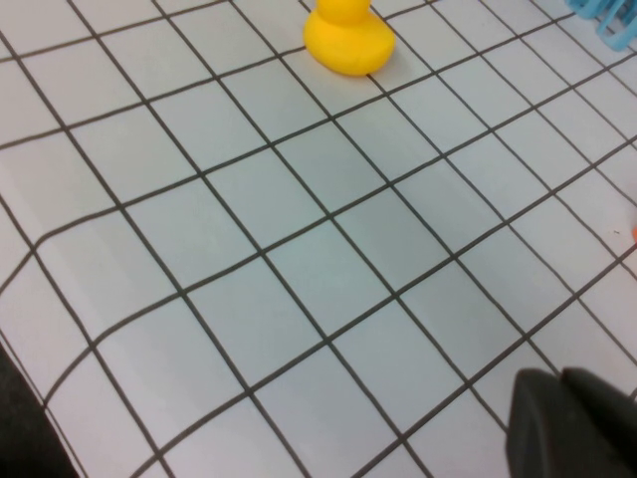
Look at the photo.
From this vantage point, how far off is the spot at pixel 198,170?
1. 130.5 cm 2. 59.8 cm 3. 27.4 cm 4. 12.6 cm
3. 27.4 cm
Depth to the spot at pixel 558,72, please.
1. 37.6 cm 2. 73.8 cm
1. 37.6 cm
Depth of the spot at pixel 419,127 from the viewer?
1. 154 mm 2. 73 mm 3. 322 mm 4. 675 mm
3. 322 mm
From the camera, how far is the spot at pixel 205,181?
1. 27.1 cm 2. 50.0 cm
1. 27.1 cm
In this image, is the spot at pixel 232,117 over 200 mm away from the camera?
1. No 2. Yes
2. Yes
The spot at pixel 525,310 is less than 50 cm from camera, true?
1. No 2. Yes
2. Yes
